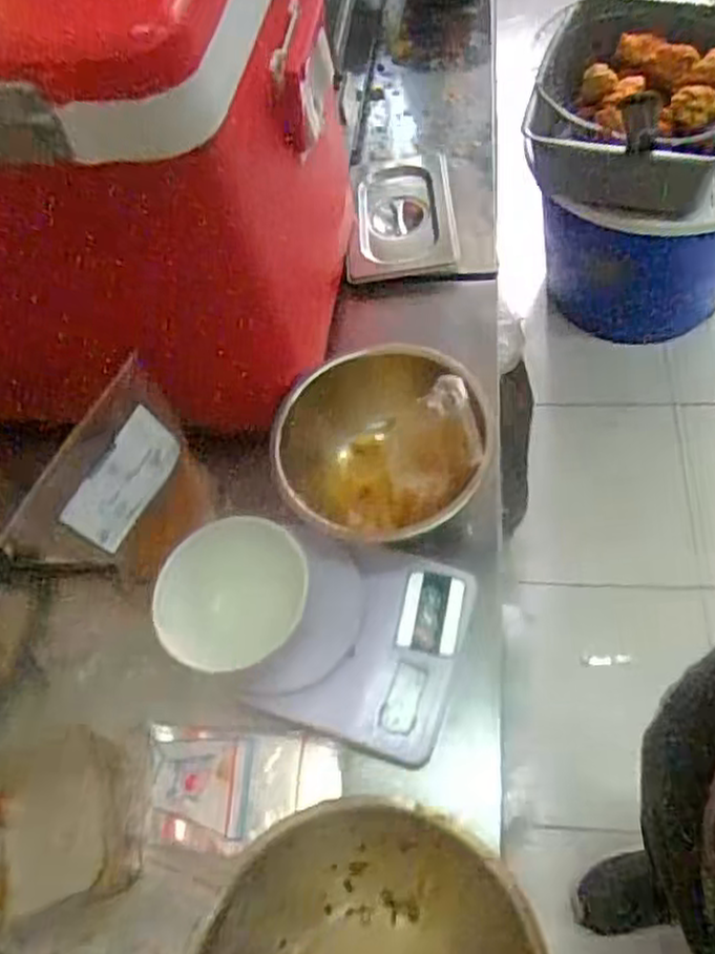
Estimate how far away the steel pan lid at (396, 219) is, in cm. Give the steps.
Edge pixels: (401, 158), (400, 278)
Physical span ≈ 12.5 cm
Apparent span = sqrt((401 - 400)^2 + (278 - 158)^2) = 120 px
Focal length ≈ 770 px
Depth = focal length * physical span / apparent span = 770 * 12.5 / 120 = 80.2 cm
